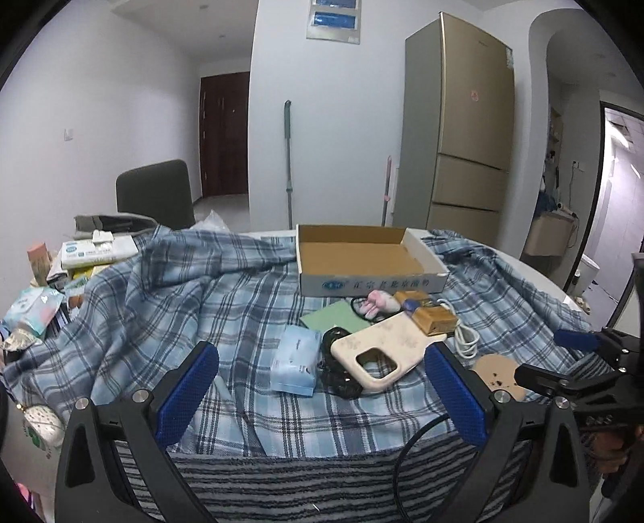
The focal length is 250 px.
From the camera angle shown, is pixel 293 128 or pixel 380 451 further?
pixel 293 128

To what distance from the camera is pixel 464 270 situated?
45.3cm

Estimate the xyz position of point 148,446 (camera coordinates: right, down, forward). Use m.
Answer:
(-0.045, 0.046, 0.040)

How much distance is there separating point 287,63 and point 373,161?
0.83 metres

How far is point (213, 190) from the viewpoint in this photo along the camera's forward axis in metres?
3.78

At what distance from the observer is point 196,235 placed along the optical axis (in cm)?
37.7

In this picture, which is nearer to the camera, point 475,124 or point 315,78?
point 475,124

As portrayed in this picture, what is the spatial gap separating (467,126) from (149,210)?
1.51 m

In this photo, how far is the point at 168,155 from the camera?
93.86 inches

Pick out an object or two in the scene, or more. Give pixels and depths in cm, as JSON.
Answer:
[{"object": "cream phone case", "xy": [382, 354], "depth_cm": 24.4}]

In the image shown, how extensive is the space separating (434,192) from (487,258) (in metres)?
0.78

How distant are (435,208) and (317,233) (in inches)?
34.57

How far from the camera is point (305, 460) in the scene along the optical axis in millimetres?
135

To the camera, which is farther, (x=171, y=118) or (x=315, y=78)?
(x=171, y=118)

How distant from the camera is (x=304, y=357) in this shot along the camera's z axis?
0.22 meters

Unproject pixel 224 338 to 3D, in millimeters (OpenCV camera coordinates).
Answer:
(-117, 81, 273)

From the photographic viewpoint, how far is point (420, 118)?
3.552ft

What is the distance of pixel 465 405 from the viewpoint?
0.218 ft
